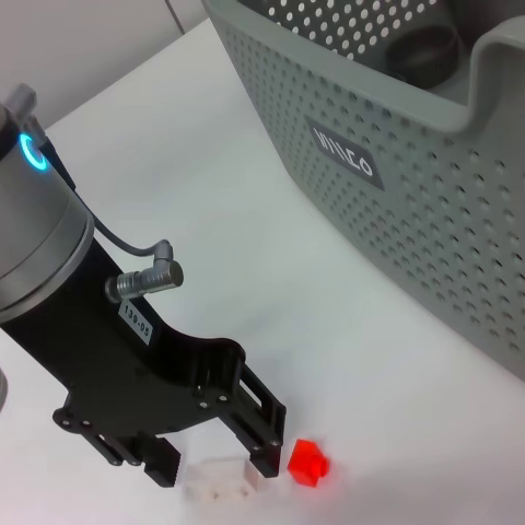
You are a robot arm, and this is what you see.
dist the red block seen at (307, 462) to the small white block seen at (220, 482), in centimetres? Approximately 4.5 centimetres
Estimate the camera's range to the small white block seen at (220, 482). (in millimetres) Approximately 315 millimetres
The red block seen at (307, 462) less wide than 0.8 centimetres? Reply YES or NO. NO
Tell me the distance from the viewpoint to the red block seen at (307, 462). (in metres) Approximately 0.301 metres
